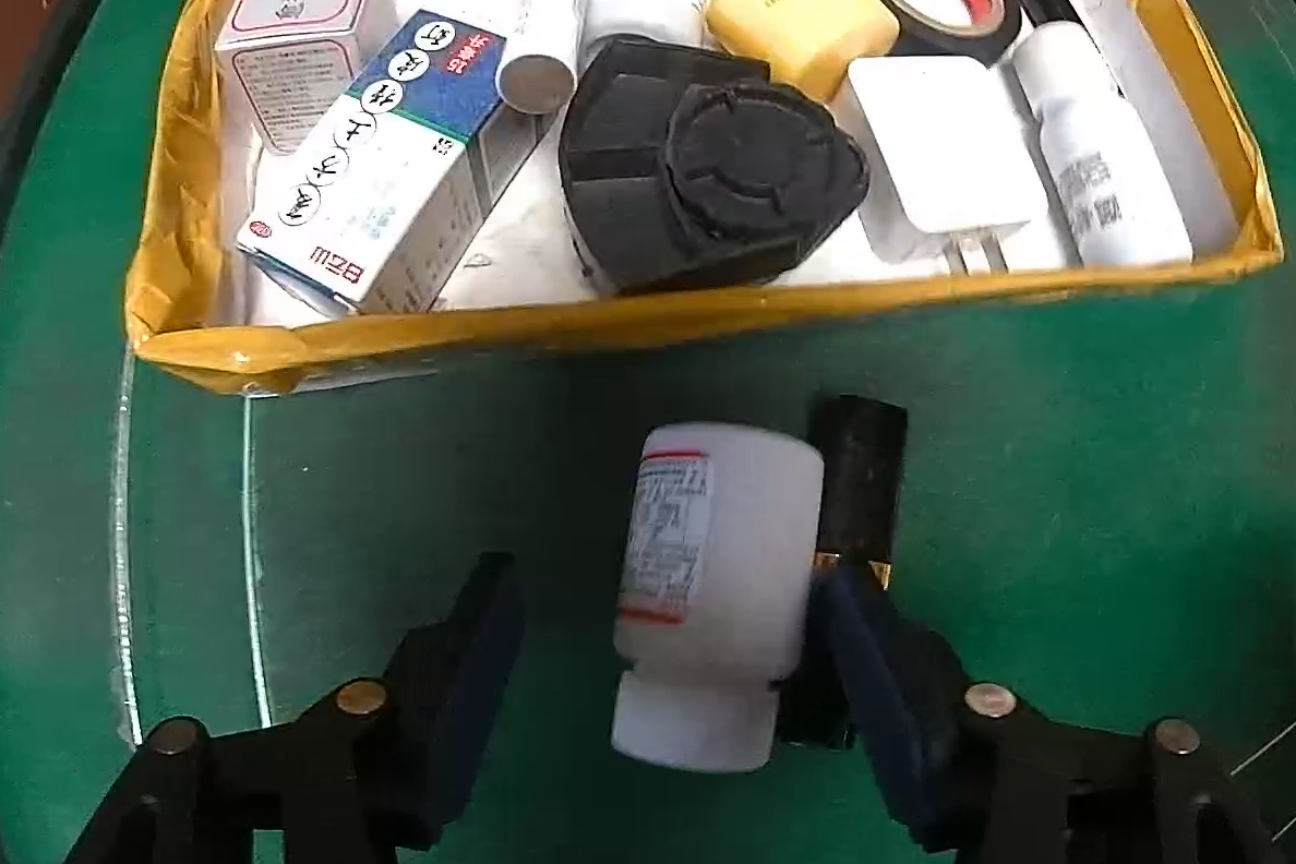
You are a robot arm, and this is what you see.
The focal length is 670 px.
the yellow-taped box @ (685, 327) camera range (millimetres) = 116
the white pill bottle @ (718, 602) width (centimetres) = 3
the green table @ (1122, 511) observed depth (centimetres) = 15
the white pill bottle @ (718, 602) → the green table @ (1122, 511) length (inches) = 5
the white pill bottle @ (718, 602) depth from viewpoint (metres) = 0.11
